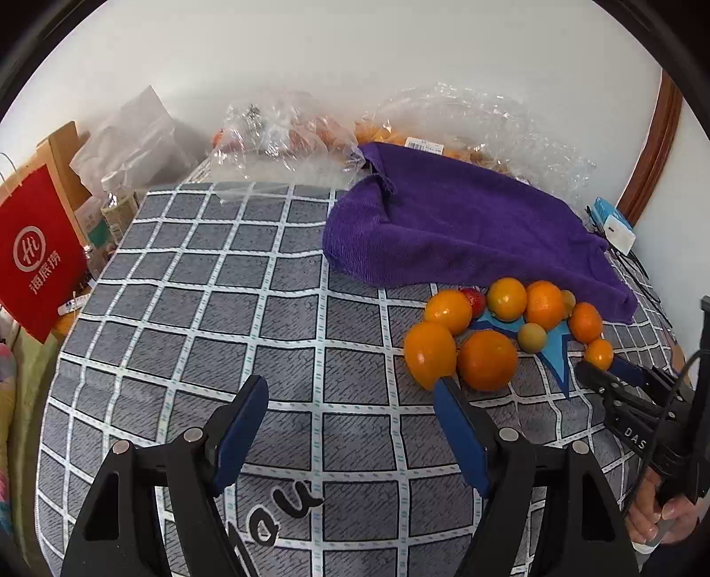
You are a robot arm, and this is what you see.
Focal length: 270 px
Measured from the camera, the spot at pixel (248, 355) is 15.2 cm away.
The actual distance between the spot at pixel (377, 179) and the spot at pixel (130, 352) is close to 24.1 cm.
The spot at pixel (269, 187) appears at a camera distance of 24.9 cm.
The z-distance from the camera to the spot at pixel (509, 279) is 18.5 cm.
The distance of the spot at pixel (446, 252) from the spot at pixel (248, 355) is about 15.1 cm.
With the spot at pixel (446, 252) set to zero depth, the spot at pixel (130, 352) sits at -5.5 cm.
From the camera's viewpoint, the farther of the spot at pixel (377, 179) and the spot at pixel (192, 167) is the spot at pixel (192, 167).
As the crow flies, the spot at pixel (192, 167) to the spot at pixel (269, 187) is 30.1 cm.
